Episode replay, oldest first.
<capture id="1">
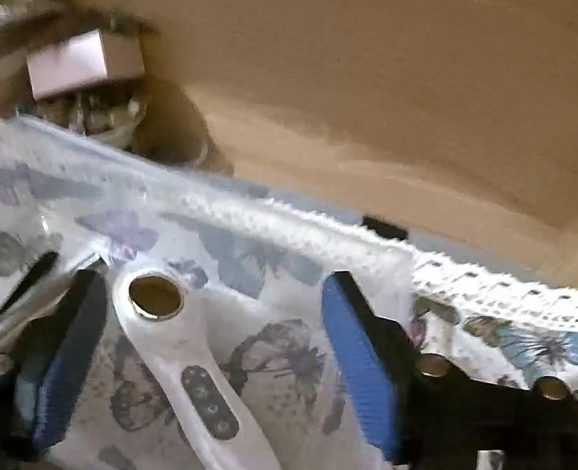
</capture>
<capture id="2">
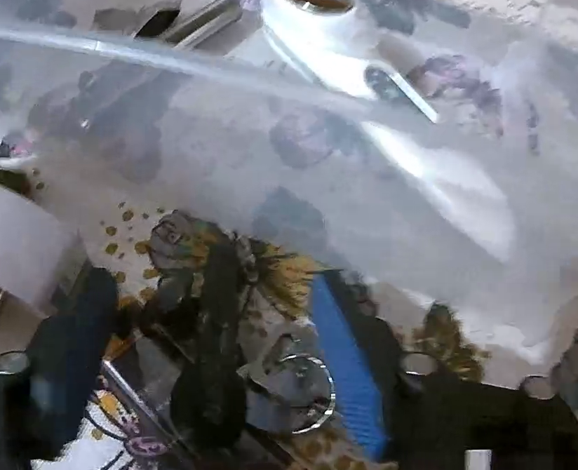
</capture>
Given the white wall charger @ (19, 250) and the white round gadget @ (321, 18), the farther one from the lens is the white round gadget.
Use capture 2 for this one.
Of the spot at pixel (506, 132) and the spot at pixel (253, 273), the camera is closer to the spot at pixel (253, 273).
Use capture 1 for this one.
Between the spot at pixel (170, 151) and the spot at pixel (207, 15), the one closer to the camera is the spot at pixel (207, 15).
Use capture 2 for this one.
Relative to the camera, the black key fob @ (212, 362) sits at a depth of 10.6 centimetres.
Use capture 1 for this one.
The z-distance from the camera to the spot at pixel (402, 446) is 7.1 centimetres.
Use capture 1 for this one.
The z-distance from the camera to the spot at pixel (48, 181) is 28.6 centimetres.
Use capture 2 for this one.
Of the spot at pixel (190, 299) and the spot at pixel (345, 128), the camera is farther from the spot at pixel (190, 299).
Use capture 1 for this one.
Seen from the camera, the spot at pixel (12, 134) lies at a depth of 26.7 centimetres.
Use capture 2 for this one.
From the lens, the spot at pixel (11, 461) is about 4.9 centimetres away.
